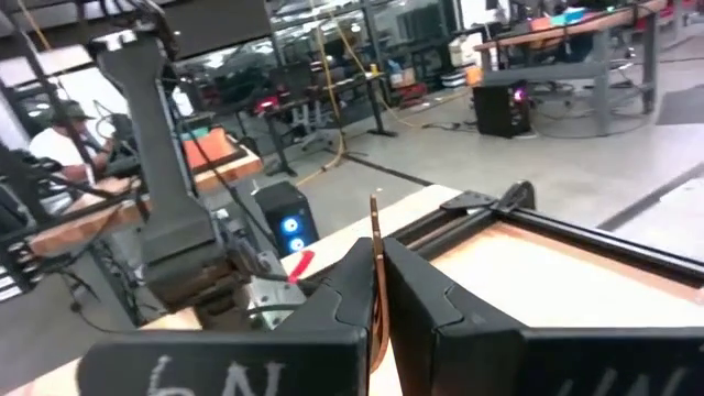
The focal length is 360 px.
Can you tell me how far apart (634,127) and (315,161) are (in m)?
2.953

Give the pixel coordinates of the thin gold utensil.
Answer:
(374, 235)

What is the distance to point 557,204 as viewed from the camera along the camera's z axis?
202.5cm

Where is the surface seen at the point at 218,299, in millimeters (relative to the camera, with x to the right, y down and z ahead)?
(-128, 103, 346)

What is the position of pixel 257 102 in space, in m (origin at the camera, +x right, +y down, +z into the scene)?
(-0.954, -0.943, 3.704)

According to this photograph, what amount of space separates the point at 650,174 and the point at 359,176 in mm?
2130

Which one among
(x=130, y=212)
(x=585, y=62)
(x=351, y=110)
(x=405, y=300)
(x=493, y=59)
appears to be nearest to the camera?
(x=405, y=300)

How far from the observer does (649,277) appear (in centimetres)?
33.1

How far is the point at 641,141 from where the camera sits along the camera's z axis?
239.9 cm

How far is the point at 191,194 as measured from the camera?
1.126ft

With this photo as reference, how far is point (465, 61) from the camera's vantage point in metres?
5.289

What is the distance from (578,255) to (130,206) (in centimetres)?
128.0

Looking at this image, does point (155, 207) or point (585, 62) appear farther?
point (585, 62)

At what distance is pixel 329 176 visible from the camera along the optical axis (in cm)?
365.1

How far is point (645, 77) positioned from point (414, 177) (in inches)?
77.36

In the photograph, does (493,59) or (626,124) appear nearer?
(626,124)

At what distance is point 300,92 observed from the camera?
12.239ft

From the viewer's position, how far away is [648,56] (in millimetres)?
2710
